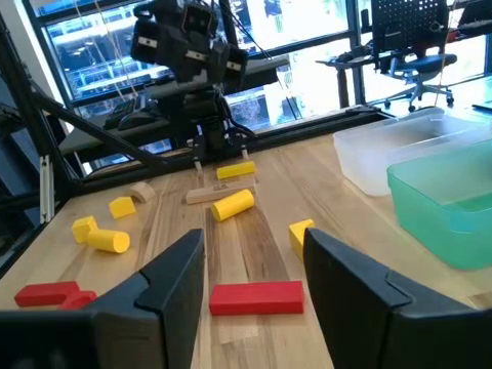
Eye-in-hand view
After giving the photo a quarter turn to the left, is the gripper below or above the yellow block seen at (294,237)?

below

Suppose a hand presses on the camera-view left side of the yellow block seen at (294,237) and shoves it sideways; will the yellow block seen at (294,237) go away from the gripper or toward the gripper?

away from the gripper

